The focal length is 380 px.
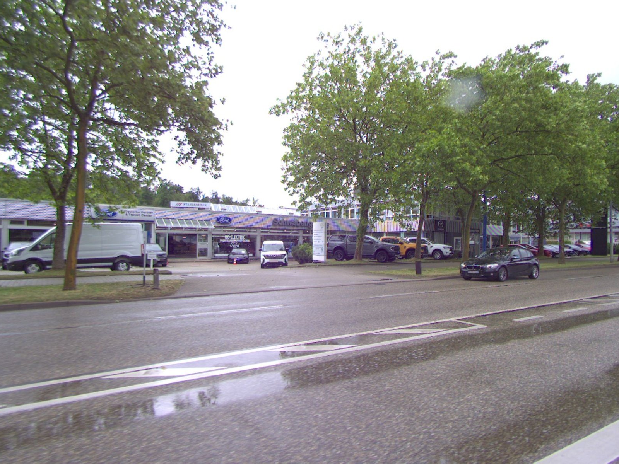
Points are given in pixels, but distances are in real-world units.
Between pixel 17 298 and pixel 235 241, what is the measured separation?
26885 millimetres

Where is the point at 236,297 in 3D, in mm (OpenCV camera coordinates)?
(-2021, 1730, 10376)

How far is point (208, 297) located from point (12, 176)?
1196cm

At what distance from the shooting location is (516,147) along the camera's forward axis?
20.4m

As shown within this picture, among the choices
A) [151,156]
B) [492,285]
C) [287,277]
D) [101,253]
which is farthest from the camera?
[101,253]

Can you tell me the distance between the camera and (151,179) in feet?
58.5

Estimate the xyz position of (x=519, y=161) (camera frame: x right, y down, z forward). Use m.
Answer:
(11.19, -3.62, 21.00)

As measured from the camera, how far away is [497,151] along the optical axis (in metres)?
19.8

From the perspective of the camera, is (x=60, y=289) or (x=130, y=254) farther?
(x=130, y=254)

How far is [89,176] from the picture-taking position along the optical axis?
1481cm

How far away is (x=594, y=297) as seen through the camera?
10.4m

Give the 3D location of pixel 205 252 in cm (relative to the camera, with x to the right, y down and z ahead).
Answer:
(-941, 176, 3401)

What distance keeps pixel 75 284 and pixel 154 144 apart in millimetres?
7095

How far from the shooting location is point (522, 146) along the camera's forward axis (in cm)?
1915

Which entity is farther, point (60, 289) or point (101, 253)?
point (101, 253)

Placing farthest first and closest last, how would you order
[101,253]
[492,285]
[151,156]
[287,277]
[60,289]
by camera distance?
1. [101,253]
2. [151,156]
3. [287,277]
4. [492,285]
5. [60,289]

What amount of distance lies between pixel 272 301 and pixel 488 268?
11453 mm

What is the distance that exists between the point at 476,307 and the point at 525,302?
177 cm

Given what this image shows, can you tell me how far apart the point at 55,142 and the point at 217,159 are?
7225 mm

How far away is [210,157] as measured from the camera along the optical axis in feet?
40.1

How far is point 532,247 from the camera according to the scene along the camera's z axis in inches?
1716

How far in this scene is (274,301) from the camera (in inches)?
376
